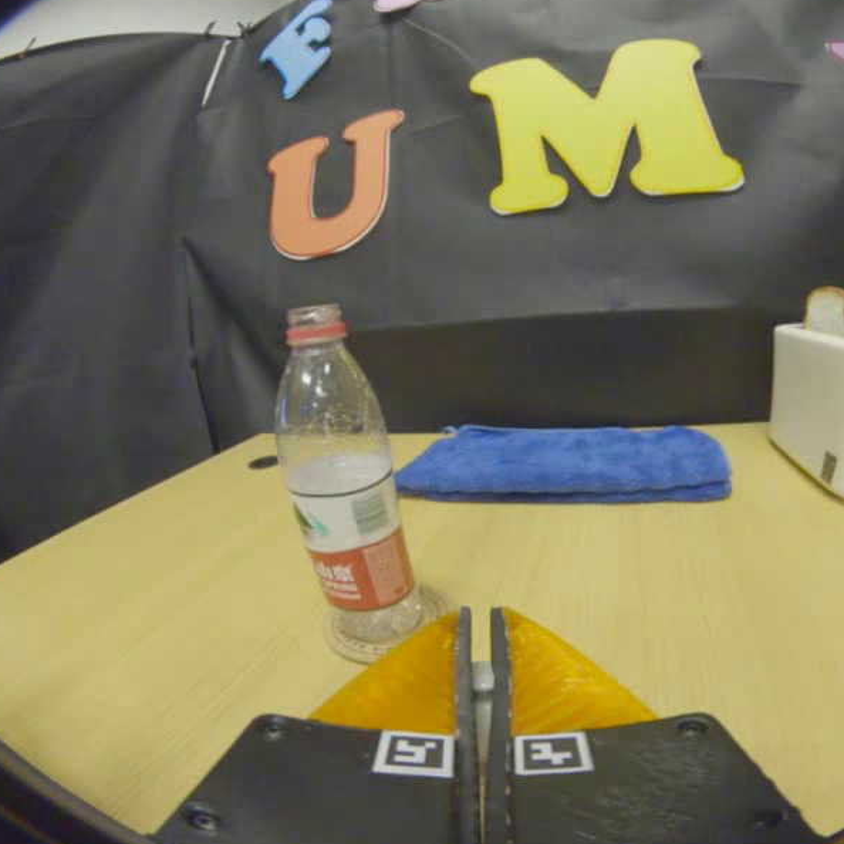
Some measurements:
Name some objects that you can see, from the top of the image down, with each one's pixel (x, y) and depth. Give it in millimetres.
yellow letter M: [648, 88], 468 mm
orange letter U: [296, 230], 762 mm
clear plastic bottle: [334, 449], 205 mm
blue towel: [473, 463], 499 mm

